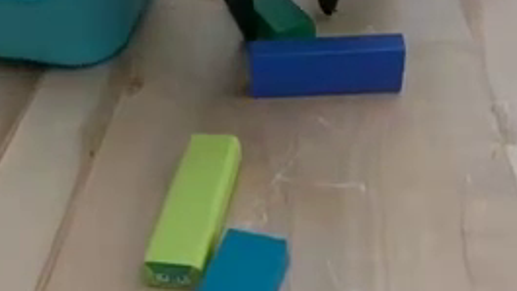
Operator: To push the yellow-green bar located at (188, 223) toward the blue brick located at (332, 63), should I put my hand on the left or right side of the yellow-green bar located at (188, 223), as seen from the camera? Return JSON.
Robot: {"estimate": "left"}
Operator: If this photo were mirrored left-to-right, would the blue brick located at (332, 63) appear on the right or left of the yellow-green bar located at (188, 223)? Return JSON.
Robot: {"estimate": "left"}
